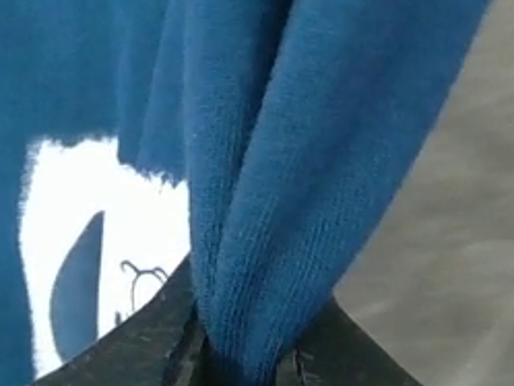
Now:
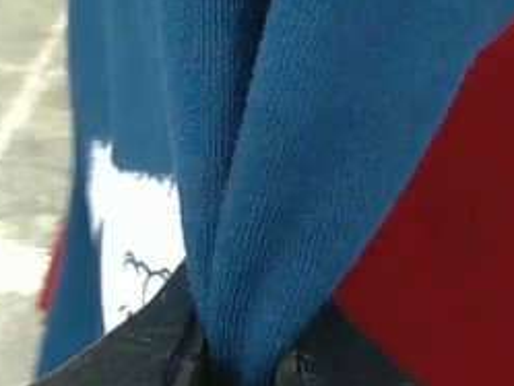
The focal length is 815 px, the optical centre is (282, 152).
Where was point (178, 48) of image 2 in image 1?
moved
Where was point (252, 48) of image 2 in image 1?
moved
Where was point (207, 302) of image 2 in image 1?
on the gripper
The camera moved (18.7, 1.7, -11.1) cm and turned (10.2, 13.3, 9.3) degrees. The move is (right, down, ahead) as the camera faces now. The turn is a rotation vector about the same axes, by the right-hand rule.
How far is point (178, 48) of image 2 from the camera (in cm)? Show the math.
In image 1: it moved, so can't triangulate
Depth: about 10.2 cm
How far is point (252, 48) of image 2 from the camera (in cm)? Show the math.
In image 1: it moved, so can't triangulate
Depth: about 10.1 cm
